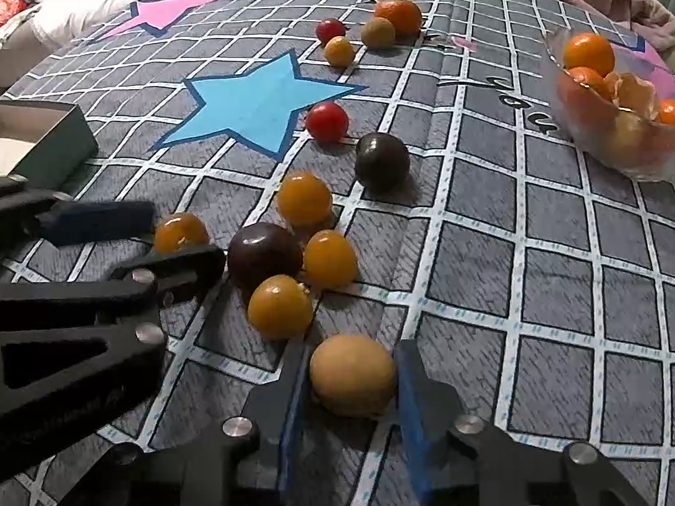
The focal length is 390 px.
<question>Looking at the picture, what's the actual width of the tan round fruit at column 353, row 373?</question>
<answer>about 1.0 inches</answer>
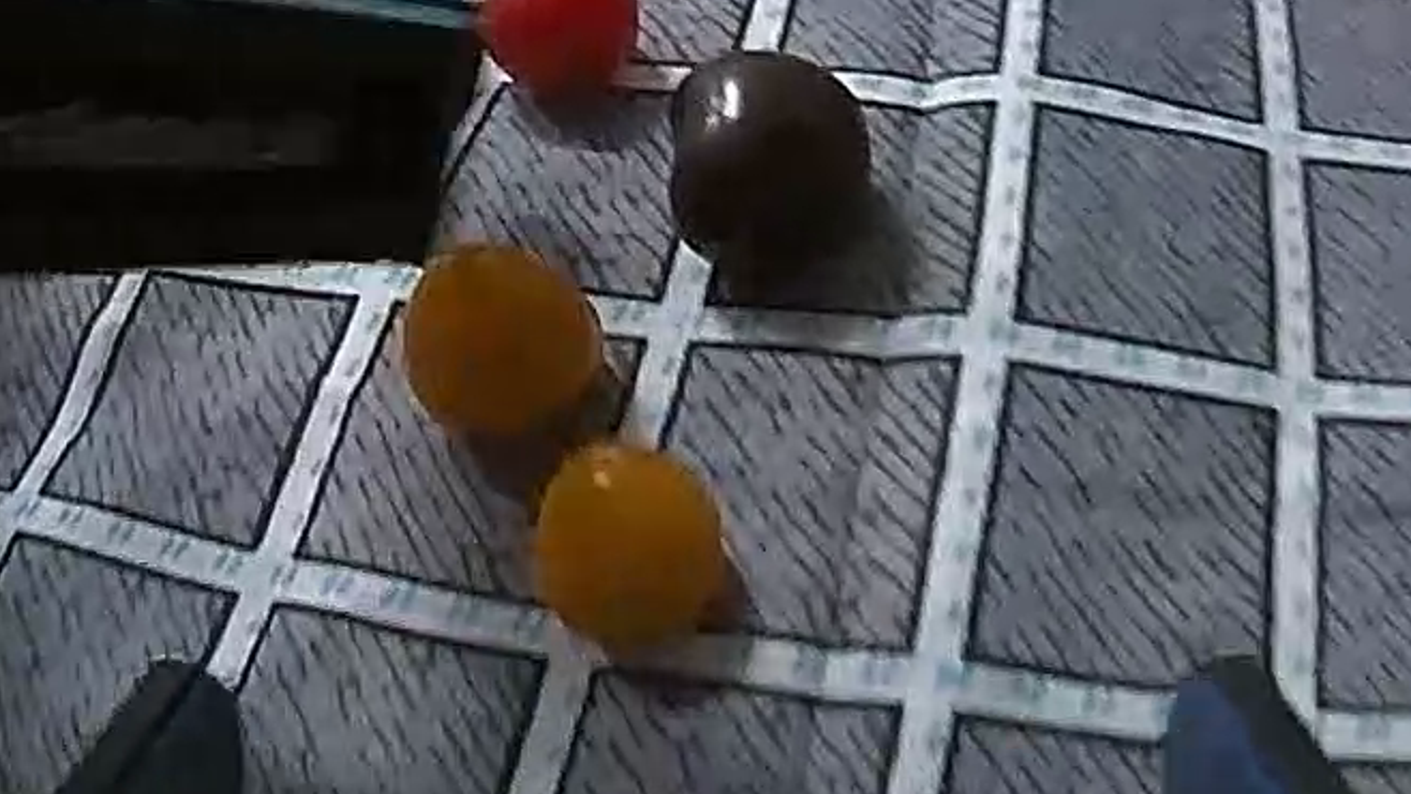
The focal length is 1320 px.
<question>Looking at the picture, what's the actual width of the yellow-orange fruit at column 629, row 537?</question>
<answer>about 0.8 inches</answer>
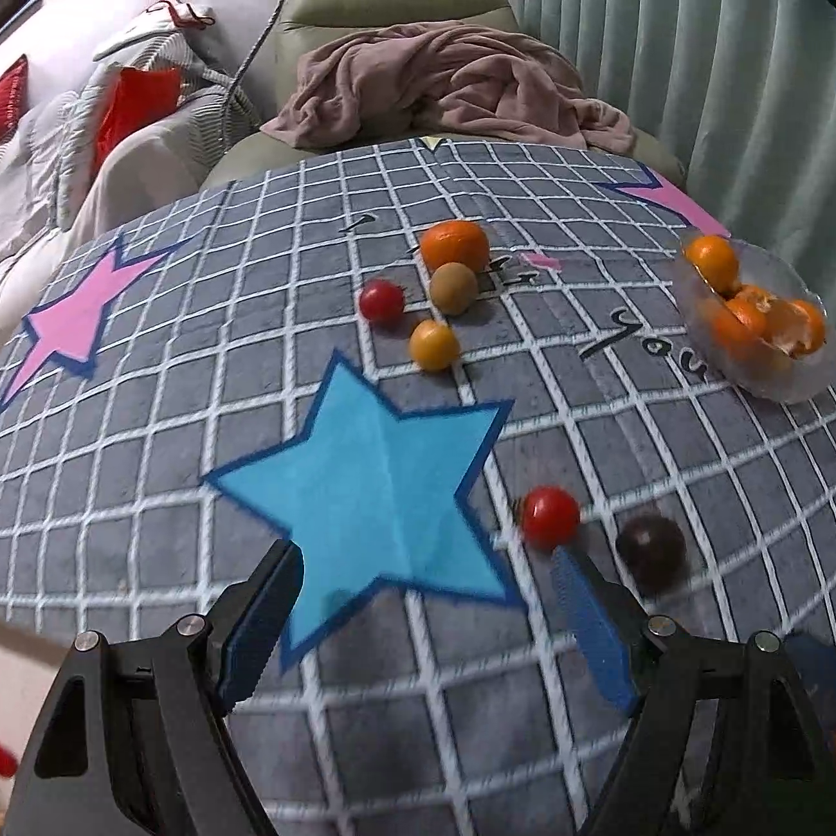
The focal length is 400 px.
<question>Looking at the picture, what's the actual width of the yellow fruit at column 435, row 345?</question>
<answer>about 0.8 inches</answer>
